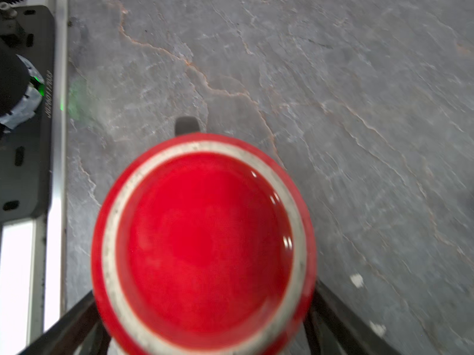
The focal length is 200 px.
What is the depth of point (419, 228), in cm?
16.3
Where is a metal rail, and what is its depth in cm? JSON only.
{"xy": [52, 215], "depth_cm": 14.8}
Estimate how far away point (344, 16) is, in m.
0.24
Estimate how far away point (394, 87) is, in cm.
20.8
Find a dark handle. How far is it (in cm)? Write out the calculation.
Position in the image: (186, 124)
Edge pixels: (174, 127), (198, 122)
Span in the image = sqrt((198 - 174)^2 + (127 - 122)^2) = 25 px
Actual span ≈ 2.2 cm
Depth = focal length * actual span / span in the image = 200 * 2.2 / 25 = 17.6 cm
